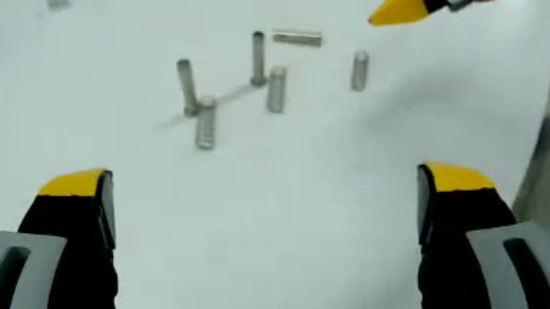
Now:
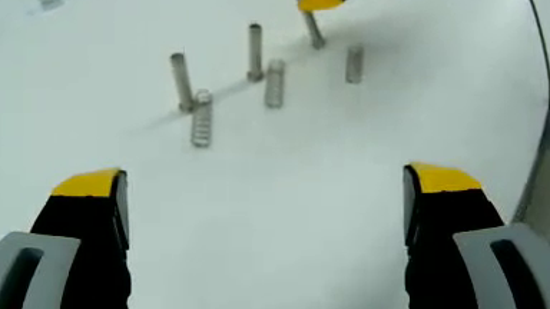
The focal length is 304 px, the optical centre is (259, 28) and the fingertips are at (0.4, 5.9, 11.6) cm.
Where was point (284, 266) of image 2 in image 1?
[285, 266]
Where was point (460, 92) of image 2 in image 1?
[464, 99]
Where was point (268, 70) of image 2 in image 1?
[271, 76]
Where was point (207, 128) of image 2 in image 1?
[212, 131]
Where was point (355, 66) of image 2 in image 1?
[361, 74]
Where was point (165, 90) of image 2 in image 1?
[170, 95]
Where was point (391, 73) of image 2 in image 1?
[395, 81]
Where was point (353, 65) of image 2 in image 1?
[358, 72]
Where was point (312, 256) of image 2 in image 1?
[314, 257]
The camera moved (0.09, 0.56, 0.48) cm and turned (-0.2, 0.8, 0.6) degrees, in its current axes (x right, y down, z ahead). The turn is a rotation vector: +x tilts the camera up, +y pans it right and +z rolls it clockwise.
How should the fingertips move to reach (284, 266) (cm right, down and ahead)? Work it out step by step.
Same point in image 1: (285, 266)
Lens distortion: too large to triangulate
Depth by eye: about 14.3 cm
Right of the camera: about 1.5 cm
Down from the camera: about 14.5 cm
Offset = (right, down, depth) - fingertips = (1.5, 14.5, 14.3) - (0.4, 5.9, 11.6) = (1.1, 8.6, 2.7) cm
Would closing now pinch that exact spot? no
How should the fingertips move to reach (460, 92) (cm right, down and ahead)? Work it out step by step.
Same point in image 1: (464, 99)
Lens distortion: too large to triangulate
Depth by eye: about 26.5 cm
Right of the camera: about 21.2 cm
Down from the camera: about 6.7 cm
Offset = (right, down, depth) - fingertips = (21.2, 6.7, 26.5) - (0.4, 5.9, 11.6) = (20.8, 0.8, 14.9) cm
Would closing now pinch that exact spot? no
